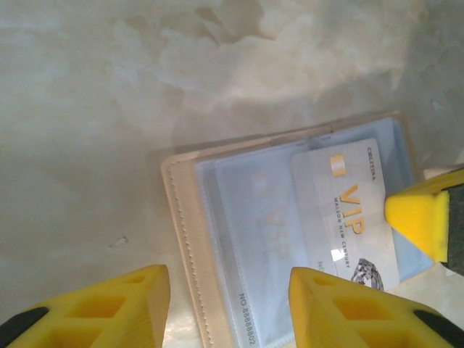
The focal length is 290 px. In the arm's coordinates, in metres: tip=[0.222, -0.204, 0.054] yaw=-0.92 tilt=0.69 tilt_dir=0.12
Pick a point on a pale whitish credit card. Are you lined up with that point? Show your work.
Pale whitish credit card: at (338, 179)
Where the gripper would land if lowered straight down: (193, 259)
Error right in the picture ≈ 0.079 m
Error up in the picture ≈ 0.041 m
Picture right, in the arm's axes = (cos(yaw), sin(yaw)) = (cos(-0.92), sin(-0.92)) = (0.606, -0.796)
Picture up, in the arm's axes = (-sin(yaw), cos(yaw)) = (0.796, 0.606)
Move = error right · picture right + error up · picture up = 0.079 · (0.606, -0.796) + 0.041 · (0.796, 0.606) = (0.081, -0.038) m
New position = tip + move = (0.222, -0.204) + (0.081, -0.038) = (0.303, -0.242) m
Length of the move = √(0.081² + (-0.038)²) = 0.089 m
Lined up (within 0.02 m)? 0.089 ≥ 0.02, so no
